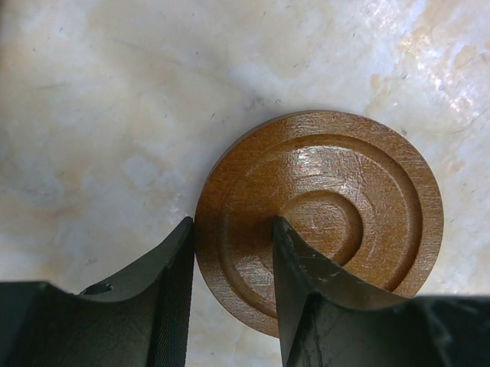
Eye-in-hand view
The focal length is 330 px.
If something struck the dark brown coaster located at (348, 199) on its left as seen in the photo, would the dark brown coaster located at (348, 199) move toward the edge or the middle of the frame?
a: the edge
b: the middle
a: the edge
Facing the lens head-on, would the dark brown coaster located at (348, 199) be off to your left or right?
a: left
b: right
a: left
